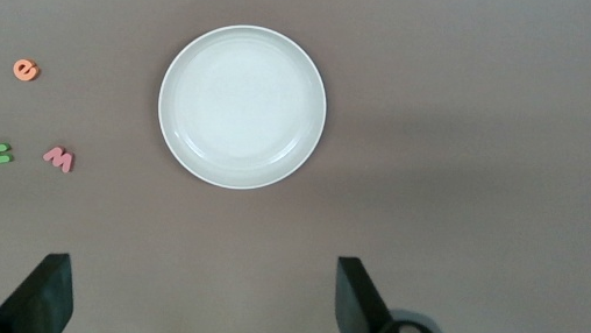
width of the plate located at column 241, row 106 in scene (m):
0.198
depth to the plate located at column 241, row 106 (m):
0.555
